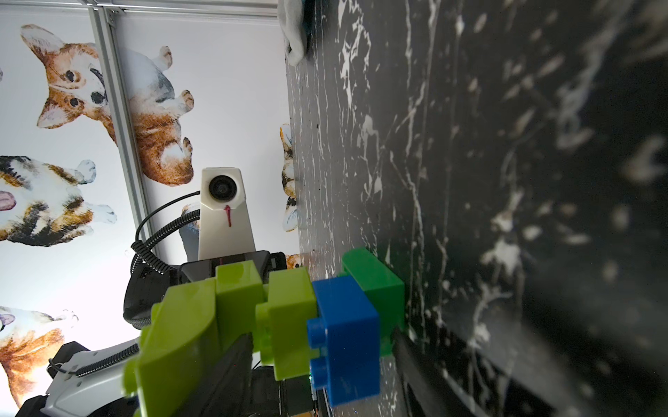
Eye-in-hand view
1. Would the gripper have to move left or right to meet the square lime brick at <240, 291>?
left
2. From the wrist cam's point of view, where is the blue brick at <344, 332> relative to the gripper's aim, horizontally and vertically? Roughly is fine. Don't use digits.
right: six millimetres, up: eighteen millimetres
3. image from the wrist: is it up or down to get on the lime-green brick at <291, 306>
up
